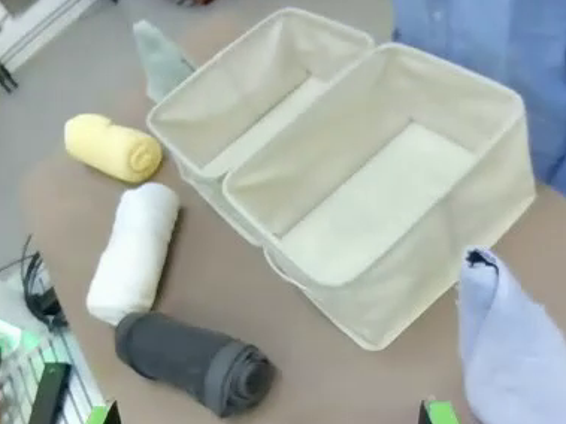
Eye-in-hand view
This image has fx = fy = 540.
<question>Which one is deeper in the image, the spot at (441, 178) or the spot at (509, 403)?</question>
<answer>the spot at (441, 178)</answer>
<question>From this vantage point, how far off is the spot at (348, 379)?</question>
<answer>approximately 55.7 centimetres</answer>
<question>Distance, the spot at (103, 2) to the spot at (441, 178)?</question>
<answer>approximately 401.2 centimetres</answer>
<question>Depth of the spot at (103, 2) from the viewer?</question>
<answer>approximately 394.9 centimetres</answer>
